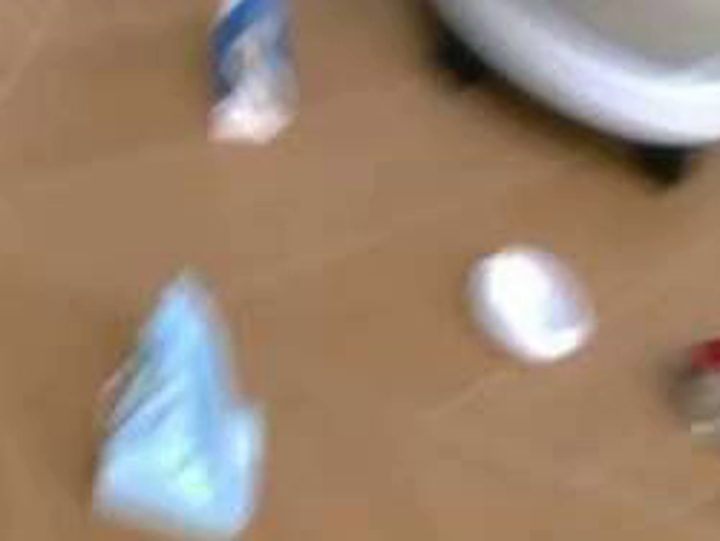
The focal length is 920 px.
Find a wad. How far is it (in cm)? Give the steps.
Location: (182, 418)
Edges: (111, 392), (264, 420)
Size in the image = √((264 − 111)² + (420 − 392)²) = 156 px
Real size ≈ 10.8 cm
Depth = focal length × real size ÷ size in the image = 920 × 10.8 ÷ 156 = 63.7 cm
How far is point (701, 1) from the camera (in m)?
0.832
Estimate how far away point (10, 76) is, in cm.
82.7
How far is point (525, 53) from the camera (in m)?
0.900
